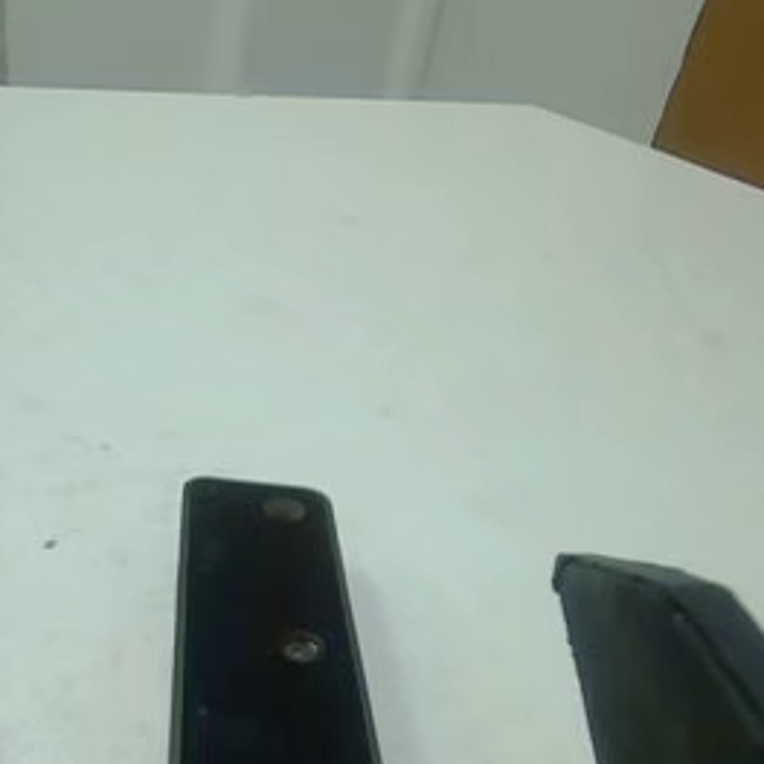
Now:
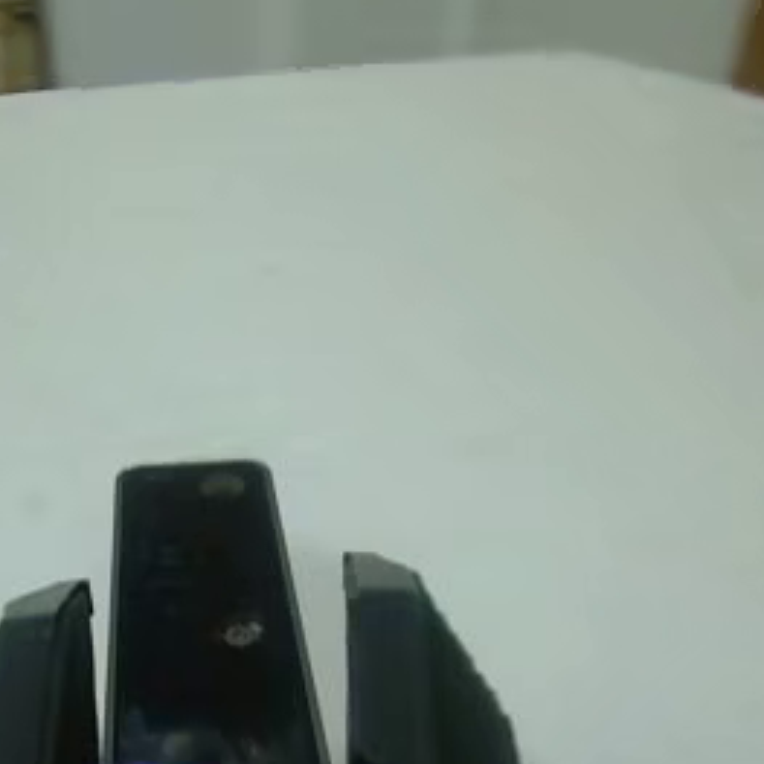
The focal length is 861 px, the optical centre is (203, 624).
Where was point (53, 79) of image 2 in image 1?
[1, 71]
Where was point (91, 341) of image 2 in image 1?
[85, 364]
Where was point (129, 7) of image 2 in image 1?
[80, 6]
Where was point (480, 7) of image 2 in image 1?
[423, 49]
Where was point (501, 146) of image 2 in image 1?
[473, 197]
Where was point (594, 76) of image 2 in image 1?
[552, 135]
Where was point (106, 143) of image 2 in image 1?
[82, 150]
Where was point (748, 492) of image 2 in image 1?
[752, 579]
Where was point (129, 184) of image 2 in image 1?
[109, 196]
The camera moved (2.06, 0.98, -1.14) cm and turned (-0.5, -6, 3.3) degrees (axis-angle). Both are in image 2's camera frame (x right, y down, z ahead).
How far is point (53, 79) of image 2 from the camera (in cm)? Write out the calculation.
In image 1: (1, 71)
Lens distortion: small
Corrected for the turn = (1, 71) rotated by (0.5, 6, -3.3) degrees = (62, 82)
Parallax in x = 62 - 53 = 9 px, too small to triangulate
Depth ≈ 234.5 cm
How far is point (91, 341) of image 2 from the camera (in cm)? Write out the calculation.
In image 1: (85, 364)
Lens distortion: small
Corrected for the turn = (85, 364) rotated by (0.5, 6, -3.3) degrees = (161, 363)
Parallax in x = 161 - 91 = 70 px
Pixels from centre = 161 - 203 = -42 px
Depth = (focal length · move right - pixels from centre · move ahead) / parallax = (861 · 2.06 - (-42) · (-1.14)) / 70 = (1773.66 - 47.88) / 70 = 1725.78 / 70 = 24.7 cm
